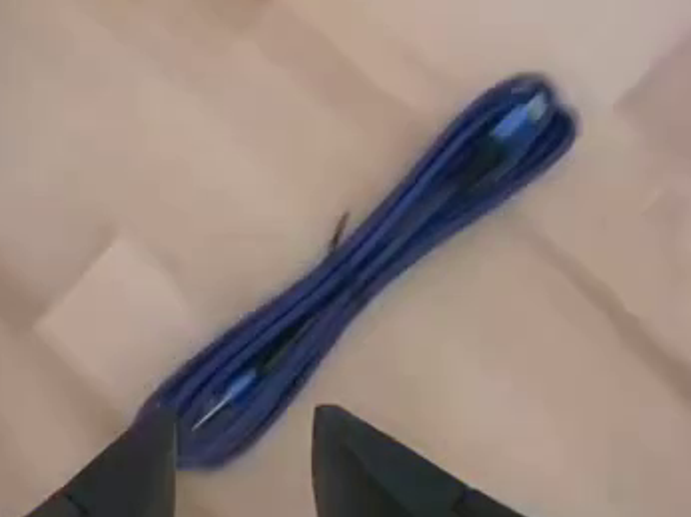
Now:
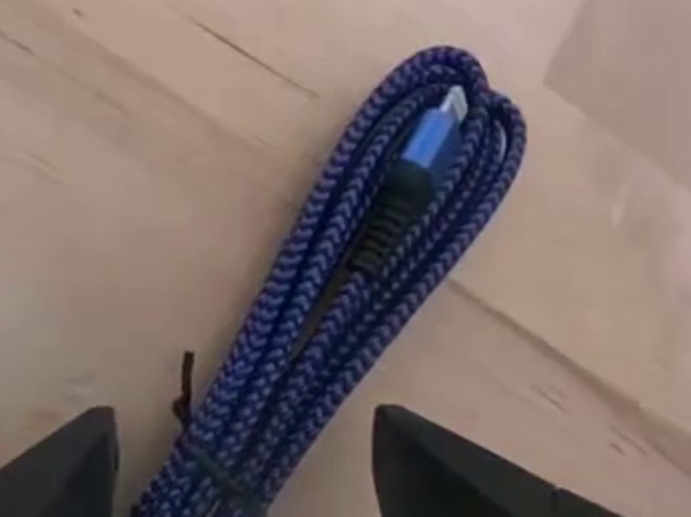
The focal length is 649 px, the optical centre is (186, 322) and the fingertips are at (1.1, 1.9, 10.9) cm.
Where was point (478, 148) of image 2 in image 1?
[541, 130]
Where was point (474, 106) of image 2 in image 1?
[548, 111]
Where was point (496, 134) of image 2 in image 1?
[555, 125]
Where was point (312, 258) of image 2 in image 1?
[420, 180]
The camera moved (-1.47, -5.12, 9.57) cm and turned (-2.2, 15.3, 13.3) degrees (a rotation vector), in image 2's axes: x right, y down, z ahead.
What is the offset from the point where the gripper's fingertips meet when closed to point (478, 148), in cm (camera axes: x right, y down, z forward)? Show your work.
Match in image 1: (541, 130)
Lens distortion: small
Corrected for the turn = (541, 130) rotated by (2.2, -15.3, -13.3) degrees = (295, 70)
Disparity in x = 295 − 478 = -183 px
Pixels from centre = 295 − 186 = 109 px
Depth = (focal length × move right − pixels from centre × move ahead) / disparity = (649 × (-1.47) − 109 × 9.57) / (-183) = (-954.03 − 1043.13) / (-183) = -1997.16 / (-183) = 10.9 cm
Right of the camera = (x − centre x) × depth / focal length = (478 − 186) × 10.9 / 649 = 4.9 cm
Down from the camera = (y − centre y) × depth / focal length = (148 − 322) × 10.9 / 649 = -2.9 cm
From the fingertips = (right, down, depth) − fingertips = (4.9, -2.9, 10.9) − (1.1, 1.9, 10.9) = (3.8, -4.8, 0.0) cm
Between the fingers? no
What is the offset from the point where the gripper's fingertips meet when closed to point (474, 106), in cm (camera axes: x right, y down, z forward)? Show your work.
Match in image 1: (548, 111)
Lens distortion: small
Corrected for the turn = (548, 111) rotated by (2.2, -15.3, -13.3) degrees = (297, 51)
Disparity in x = 297 − 474 = -177 px
Pixels from centre = 297 − 186 = 111 px
Depth = (focal length × move right − pixels from centre × move ahead) / disparity = (649 × (-1.47) − 111 × 9.57) / (-177) = (-954.03 − 1062.27) / (-177) = -2016.3 / (-177) = 11.4 cm
Right of the camera = (x − centre x) × depth / focal length = (474 − 186) × 11.4 / 649 = 5.1 cm
Down from the camera = (y − centre y) × depth / focal length = (106 − 322) × 11.4 / 649 = -3.8 cm
From the fingertips = (right, down, depth) − fingertips = (5.1, -3.8, 11.4) − (1.1, 1.9, 10.9) = (4.0, -5.7, 0.5) cm
Between the fingers? no
